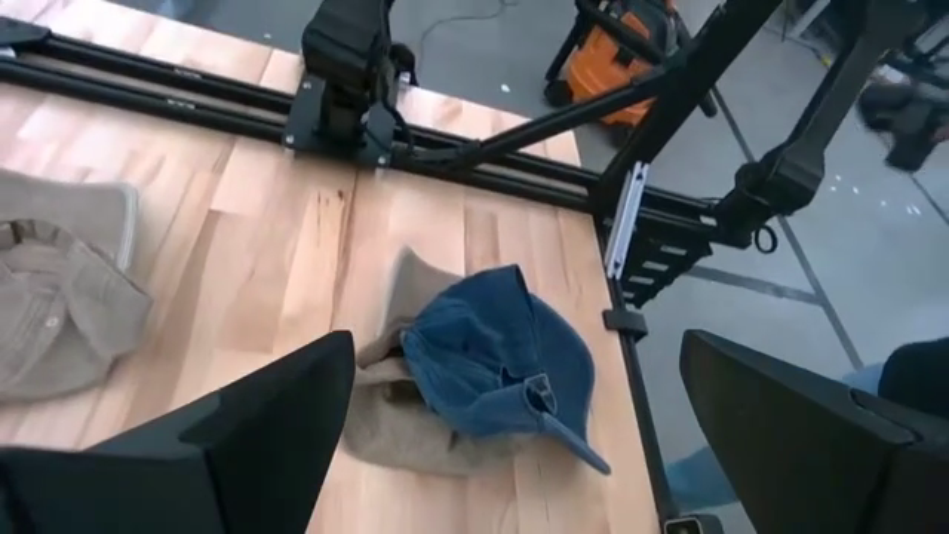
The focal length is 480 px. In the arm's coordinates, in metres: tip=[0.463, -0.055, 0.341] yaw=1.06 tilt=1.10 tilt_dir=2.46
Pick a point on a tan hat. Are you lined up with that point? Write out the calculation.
Tan hat: at (389, 411)
Spot straight below the gripper: below the picture
Offset right in the picture ≈ 0.011 m
Offset up in the picture ≈ 0.124 m
Picture right, in the arm's axes = (cos(yaw), sin(yaw)) = (cos(1.06), sin(1.06)) = (0.489, 0.872)
Picture up, in the arm's axes = (-sin(yaw), cos(yaw)) = (-0.872, 0.489)
Move = offset right · picture right + offset up · picture up = 0.011 · (0.489, 0.872) + 0.124 · (-0.872, 0.489) = (-0.103, 0.070) m
Goal = tip + move = (0.463, -0.055) + (-0.103, 0.070) = (0.360, 0.015) m
Length of the move = √((-0.103)² + 0.070²) = 0.125 m
Lined up (within 0.02 m)? 0.125 ≥ 0.02, so no
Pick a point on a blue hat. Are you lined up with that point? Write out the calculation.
Blue hat: at (496, 364)
Spot straight below the gripper: below the picture
Offset right in the picture ≈ 0.103 m
Offset up in the picture ≈ 0.178 m
Picture right, in the arm's axes = (cos(yaw), sin(yaw)) = (cos(1.06), sin(1.06)) = (0.489, 0.872)
Picture up, in the arm's axes = (-sin(yaw), cos(yaw)) = (-0.872, 0.489)
Move = offset right · picture right + offset up · picture up = 0.103 · (0.489, 0.872) + 0.178 · (-0.872, 0.489) = (-0.105, 0.177) m
Goal = tip + move = (0.463, -0.055) + (-0.105, 0.177) = (0.358, 0.122) m
Length of the move = √((-0.105)² + 0.177²) = 0.206 m
Lined up (within 0.02 m)? 0.206 ≥ 0.02, so no
